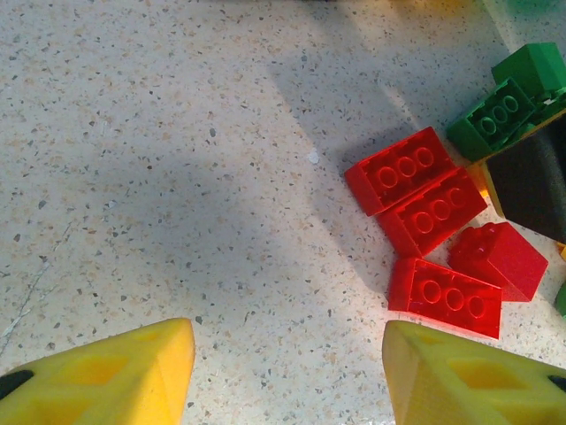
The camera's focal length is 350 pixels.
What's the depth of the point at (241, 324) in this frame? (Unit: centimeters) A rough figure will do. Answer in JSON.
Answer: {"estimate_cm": 18}
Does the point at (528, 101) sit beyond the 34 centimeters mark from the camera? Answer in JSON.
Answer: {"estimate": false}
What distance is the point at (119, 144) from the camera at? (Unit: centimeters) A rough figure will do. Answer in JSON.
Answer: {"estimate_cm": 19}
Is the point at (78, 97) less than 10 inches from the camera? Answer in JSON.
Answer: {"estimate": true}
